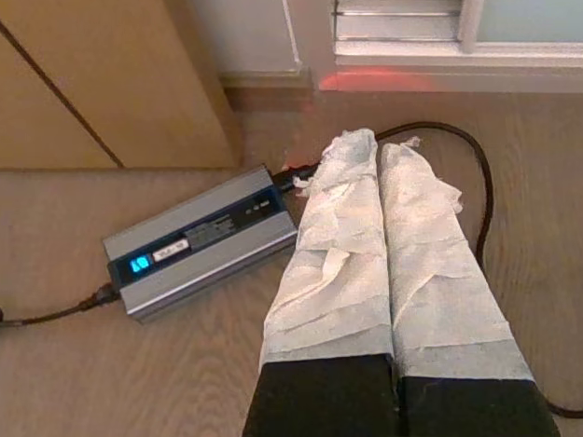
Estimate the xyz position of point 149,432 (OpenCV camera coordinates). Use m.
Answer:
(-0.160, 0.241, 0.705)

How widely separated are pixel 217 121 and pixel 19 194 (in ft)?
1.112

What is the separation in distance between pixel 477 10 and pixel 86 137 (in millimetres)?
487

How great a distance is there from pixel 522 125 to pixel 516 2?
6.89 inches

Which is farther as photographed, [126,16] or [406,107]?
[406,107]

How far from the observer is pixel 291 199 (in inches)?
30.37

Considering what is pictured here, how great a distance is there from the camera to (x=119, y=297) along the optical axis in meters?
0.754

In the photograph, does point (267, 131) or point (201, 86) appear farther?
point (267, 131)

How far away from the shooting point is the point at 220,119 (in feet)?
2.260

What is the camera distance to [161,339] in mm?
741

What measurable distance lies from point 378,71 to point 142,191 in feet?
1.161

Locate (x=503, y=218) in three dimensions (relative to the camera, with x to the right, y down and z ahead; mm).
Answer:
(262, -1, 745)

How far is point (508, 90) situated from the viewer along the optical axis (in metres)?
0.804

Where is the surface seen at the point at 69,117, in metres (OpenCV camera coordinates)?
(-0.252, -0.115, 0.690)

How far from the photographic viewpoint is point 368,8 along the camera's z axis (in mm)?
794

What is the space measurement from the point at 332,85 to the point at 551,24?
11.34 inches

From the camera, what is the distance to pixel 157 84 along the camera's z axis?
0.616 meters

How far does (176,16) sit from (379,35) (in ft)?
1.088

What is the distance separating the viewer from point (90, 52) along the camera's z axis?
1.871 feet

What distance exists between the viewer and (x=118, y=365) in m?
0.737
